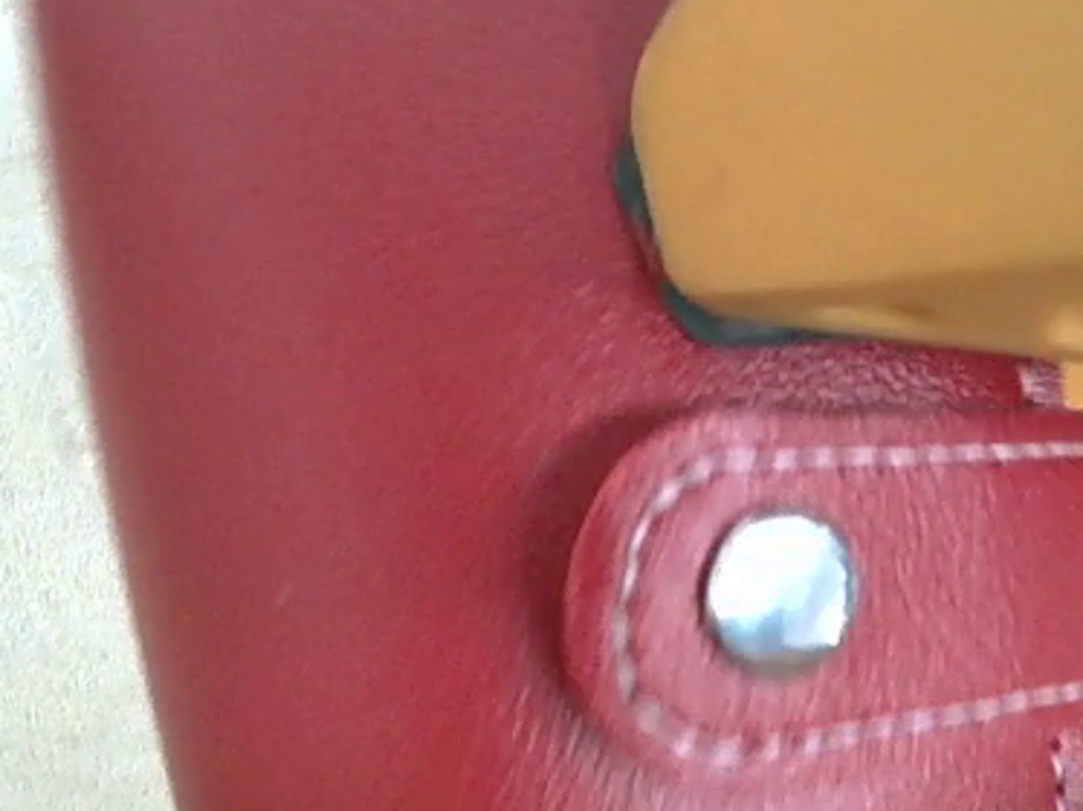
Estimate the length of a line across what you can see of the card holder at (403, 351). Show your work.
Actual span ≈ 6.1 cm
Edges: (122, 550), (1070, 409)
Apparent span = √((1070 − 122)² + (550 − 409)²) = 958 px
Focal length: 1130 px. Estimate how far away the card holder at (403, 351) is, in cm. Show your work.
Distance = focal length × actual span / apparent span = 1130 × 6.1 / 958 = 7.2 cm
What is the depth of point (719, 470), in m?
0.066
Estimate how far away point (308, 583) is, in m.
0.067
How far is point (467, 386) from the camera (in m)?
0.067
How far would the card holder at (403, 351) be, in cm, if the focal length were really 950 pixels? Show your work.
Distance = focal length × actual span / apparent span = 950 × 6.1 / 958 = 6.0 cm
